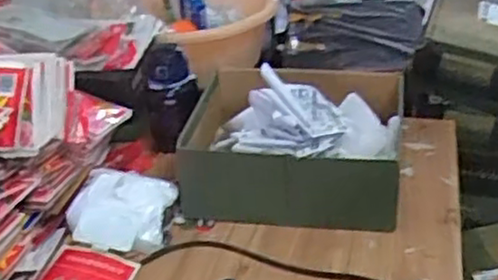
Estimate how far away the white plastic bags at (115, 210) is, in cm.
99.9
